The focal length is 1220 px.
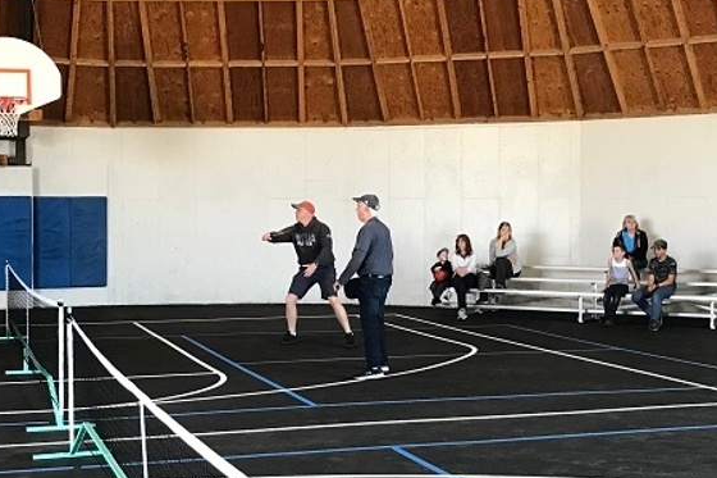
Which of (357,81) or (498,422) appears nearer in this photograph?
(498,422)

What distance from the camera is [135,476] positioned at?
927 centimetres

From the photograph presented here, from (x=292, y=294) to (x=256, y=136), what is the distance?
25.2 ft

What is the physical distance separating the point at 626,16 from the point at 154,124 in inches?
385

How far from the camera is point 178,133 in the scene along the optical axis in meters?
25.5

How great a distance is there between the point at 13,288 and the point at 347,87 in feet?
25.7

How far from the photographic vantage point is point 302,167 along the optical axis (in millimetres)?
25672

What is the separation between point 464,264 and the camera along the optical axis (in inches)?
905

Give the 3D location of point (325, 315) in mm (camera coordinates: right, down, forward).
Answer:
(-629, 1472, 23434)

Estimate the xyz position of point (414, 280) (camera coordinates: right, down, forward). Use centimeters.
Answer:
(115, 85, 2538)

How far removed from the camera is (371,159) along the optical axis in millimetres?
25472

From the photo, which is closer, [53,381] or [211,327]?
[53,381]

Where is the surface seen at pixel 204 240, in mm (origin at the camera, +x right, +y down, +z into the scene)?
(-3251, 26, 25695)

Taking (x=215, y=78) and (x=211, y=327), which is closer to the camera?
(x=211, y=327)

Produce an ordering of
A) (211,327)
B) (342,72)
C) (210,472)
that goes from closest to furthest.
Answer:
(210,472)
(211,327)
(342,72)

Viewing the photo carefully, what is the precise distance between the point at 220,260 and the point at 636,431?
604 inches

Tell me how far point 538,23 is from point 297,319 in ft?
23.8

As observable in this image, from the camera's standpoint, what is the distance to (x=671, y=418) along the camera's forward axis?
40.1 feet

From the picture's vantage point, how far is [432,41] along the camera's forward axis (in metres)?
24.1

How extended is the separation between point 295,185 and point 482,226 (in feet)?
13.2

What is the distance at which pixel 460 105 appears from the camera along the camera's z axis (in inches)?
978

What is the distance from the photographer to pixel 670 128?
23.2 meters

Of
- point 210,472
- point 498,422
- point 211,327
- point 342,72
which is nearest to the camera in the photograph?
point 210,472
